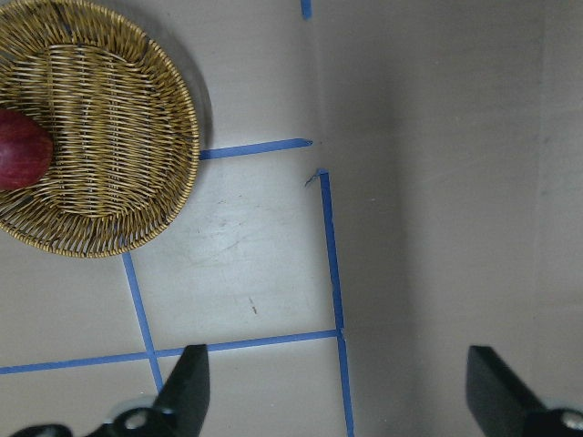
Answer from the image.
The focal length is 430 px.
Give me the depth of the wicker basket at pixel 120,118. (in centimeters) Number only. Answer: 44.6
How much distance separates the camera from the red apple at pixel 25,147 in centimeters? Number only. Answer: 39.7
